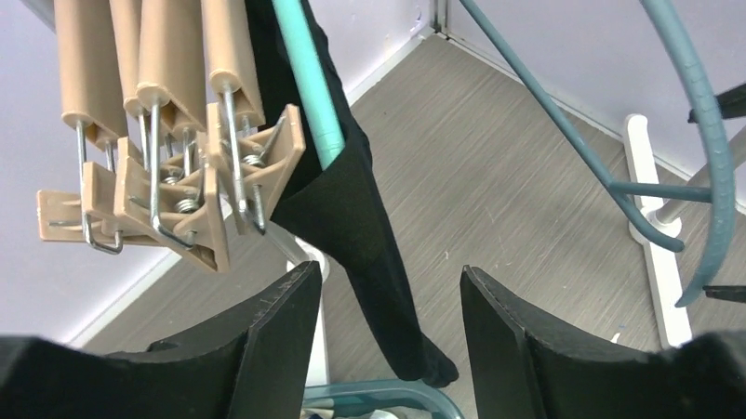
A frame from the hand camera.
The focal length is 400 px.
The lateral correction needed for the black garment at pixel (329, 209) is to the left.
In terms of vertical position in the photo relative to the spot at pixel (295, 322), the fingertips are further up.
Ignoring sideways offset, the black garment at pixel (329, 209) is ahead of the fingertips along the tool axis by 25 mm.
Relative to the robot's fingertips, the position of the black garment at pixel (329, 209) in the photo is higher.
